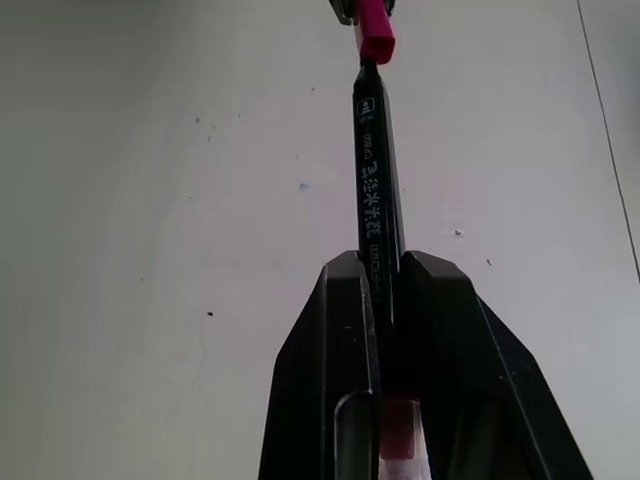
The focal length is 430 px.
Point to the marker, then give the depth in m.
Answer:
[373,171], 0.100 m

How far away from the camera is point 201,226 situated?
0.182 meters

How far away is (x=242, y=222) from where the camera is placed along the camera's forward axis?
0.616 ft

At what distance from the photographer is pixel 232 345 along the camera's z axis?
16.8cm

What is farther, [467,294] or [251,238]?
[251,238]

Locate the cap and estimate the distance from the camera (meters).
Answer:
[371,27], 0.112 meters

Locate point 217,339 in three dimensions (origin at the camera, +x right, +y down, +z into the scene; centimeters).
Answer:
(-4.0, 3.9, 16.7)

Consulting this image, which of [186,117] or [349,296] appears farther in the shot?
[186,117]

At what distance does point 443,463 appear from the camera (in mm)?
67

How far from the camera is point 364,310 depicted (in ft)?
0.227

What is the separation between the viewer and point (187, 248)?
17.7 centimetres

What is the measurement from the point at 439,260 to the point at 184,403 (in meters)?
0.115

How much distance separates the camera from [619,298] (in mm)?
244

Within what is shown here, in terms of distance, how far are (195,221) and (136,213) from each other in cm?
2.3

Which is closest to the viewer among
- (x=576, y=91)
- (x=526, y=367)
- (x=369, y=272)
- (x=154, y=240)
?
(x=526, y=367)

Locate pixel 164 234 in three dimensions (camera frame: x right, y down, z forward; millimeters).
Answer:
(-64, -2, 176)

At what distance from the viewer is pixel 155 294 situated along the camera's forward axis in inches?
6.55

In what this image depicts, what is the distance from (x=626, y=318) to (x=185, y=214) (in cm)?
24.4

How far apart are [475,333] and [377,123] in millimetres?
59
